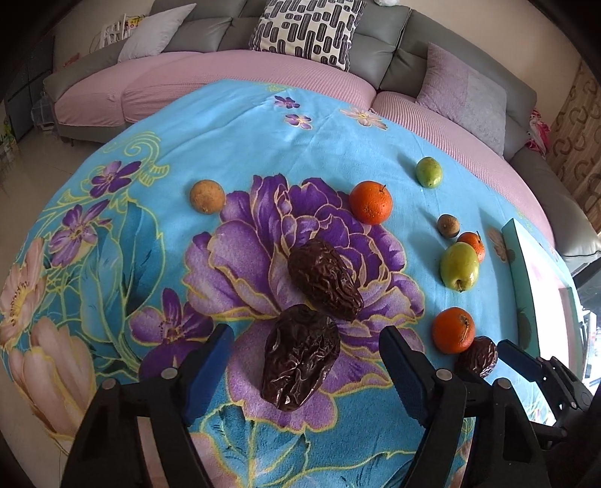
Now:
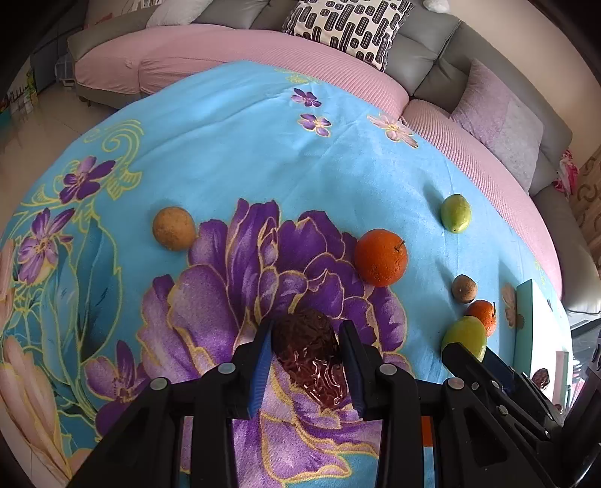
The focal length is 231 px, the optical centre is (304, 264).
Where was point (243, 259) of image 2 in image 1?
[266, 212]
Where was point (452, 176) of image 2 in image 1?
[422, 147]
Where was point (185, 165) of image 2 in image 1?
[204, 158]
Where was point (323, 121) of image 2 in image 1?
[304, 118]
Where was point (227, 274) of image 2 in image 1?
[255, 223]
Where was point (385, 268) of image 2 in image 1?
[375, 205]
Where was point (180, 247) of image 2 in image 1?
[214, 210]
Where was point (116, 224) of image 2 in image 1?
[153, 203]
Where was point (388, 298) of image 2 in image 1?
[384, 234]
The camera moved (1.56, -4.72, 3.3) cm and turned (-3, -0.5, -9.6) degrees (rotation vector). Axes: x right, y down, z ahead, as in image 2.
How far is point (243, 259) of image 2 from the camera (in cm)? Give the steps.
Match in image 1: (266, 212)
Lens distortion: small
Corrected for the turn = (266, 212) rotated by (3, 0.5, 9.6) degrees = (278, 194)
Shift in y = 194 - 259 = -65 px
Pixels from centre = 194 - 264 = -70 px
Depth = (focal length * move down - pixels from centre * move ahead) / shift = (231 * (-4.72) - (-70) * 3.3) / (-65) = (-1090.32 - (-231)) / (-65) = -859.32 / (-65) = 13.2 cm
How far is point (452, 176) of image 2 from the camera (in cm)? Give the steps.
Match in image 1: (422, 147)
Lens distortion: too large to triangulate
Depth by eye: about 27.4 cm
